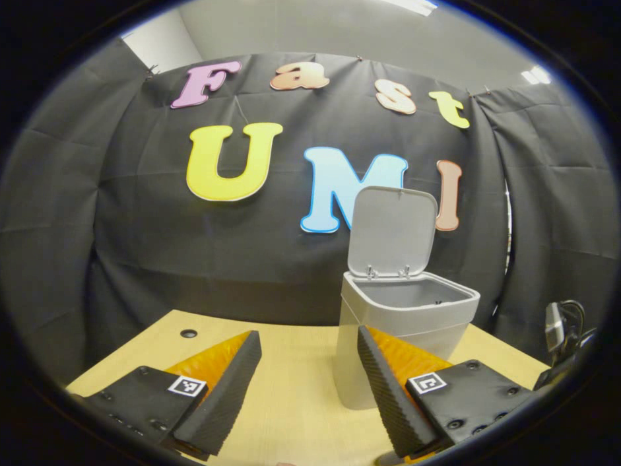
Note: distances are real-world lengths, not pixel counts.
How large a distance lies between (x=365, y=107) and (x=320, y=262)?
27.31 inches

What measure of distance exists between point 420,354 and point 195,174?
77.8cm

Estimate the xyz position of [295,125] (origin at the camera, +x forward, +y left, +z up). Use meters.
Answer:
(0.661, 0.052, 0.437)

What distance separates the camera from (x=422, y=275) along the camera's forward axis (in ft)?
1.45

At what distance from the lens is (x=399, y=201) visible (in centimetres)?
42.5

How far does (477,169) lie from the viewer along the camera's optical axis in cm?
72.1

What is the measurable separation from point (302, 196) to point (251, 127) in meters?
0.34

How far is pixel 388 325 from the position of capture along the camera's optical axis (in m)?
0.23

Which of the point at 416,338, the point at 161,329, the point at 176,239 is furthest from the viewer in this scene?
the point at 176,239

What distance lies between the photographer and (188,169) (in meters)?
0.63

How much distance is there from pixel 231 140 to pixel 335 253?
583 mm

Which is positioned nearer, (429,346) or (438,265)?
(429,346)

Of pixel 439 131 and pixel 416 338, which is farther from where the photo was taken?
pixel 439 131

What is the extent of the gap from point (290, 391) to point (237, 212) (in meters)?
0.60

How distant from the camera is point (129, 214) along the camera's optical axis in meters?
0.61

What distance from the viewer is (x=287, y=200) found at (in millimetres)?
663

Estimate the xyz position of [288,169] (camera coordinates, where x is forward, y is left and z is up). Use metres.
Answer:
(0.661, 0.073, 0.235)

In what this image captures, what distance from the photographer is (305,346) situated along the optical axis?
544 millimetres

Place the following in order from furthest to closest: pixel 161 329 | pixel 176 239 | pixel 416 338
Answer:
1. pixel 176 239
2. pixel 161 329
3. pixel 416 338

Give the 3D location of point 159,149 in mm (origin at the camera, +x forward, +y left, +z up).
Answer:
(615, 593, 383)

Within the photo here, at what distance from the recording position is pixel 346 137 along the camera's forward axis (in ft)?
2.22

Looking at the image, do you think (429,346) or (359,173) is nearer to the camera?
(429,346)

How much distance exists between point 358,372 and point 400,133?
86.2 centimetres
